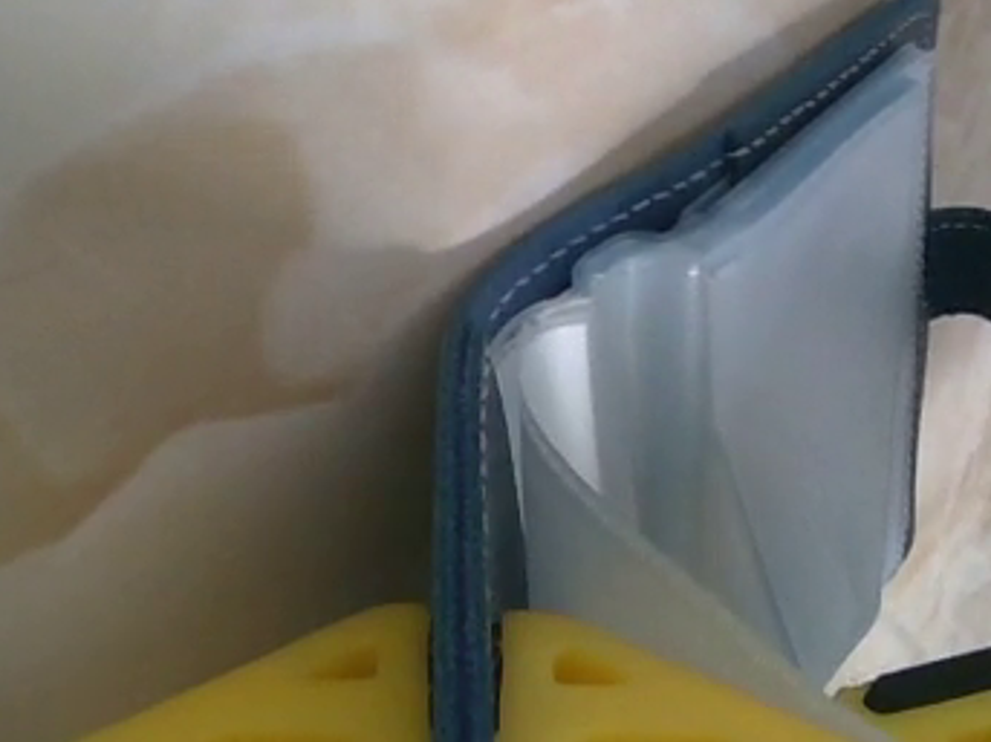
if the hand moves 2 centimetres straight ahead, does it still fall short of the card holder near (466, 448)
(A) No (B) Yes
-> A
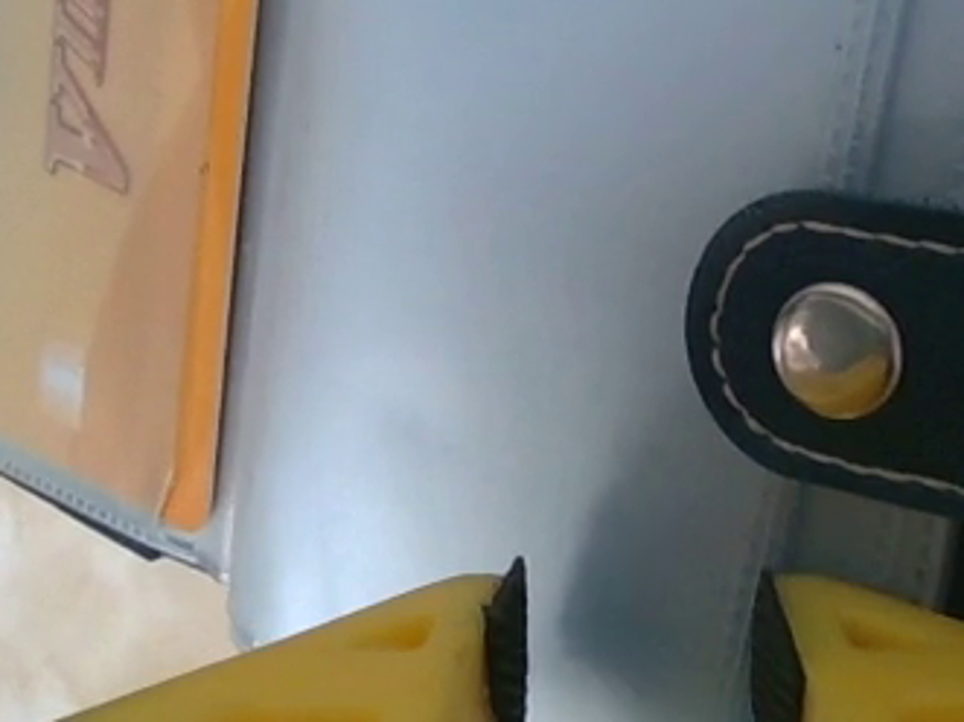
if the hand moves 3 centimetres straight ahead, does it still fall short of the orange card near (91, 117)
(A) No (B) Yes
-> B
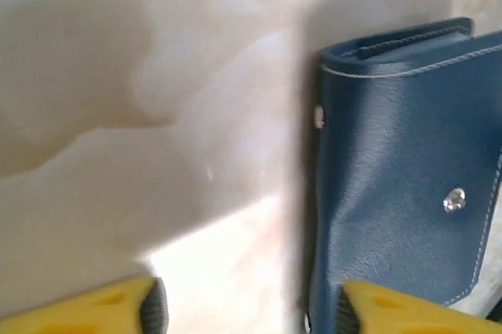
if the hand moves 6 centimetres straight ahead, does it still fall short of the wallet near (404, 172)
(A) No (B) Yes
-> A
